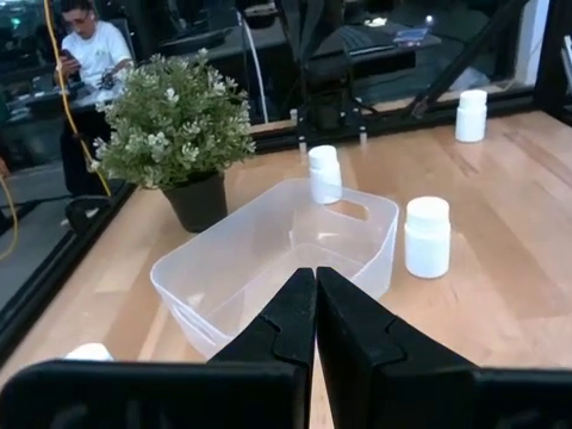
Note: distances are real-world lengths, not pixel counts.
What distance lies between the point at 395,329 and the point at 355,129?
63.9cm

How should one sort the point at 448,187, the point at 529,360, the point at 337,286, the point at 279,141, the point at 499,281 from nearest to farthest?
1. the point at 337,286
2. the point at 529,360
3. the point at 499,281
4. the point at 448,187
5. the point at 279,141

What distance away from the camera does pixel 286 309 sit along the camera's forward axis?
77 millimetres

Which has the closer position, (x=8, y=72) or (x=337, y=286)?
(x=337, y=286)

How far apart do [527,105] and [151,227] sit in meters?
0.65

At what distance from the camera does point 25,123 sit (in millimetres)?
1861

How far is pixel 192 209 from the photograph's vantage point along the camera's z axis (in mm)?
488

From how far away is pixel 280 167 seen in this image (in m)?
0.65

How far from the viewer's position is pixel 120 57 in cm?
247.0

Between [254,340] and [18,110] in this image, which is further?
[18,110]

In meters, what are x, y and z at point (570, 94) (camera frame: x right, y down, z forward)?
(0.456, -0.192, 0.639)

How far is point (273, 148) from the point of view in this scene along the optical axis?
71.0 cm

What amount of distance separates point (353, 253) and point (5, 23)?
3763mm

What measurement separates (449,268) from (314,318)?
343mm

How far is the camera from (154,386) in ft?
0.11

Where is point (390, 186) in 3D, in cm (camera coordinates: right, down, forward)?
(14.2, -3.8, 53.7)

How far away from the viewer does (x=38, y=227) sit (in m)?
2.46
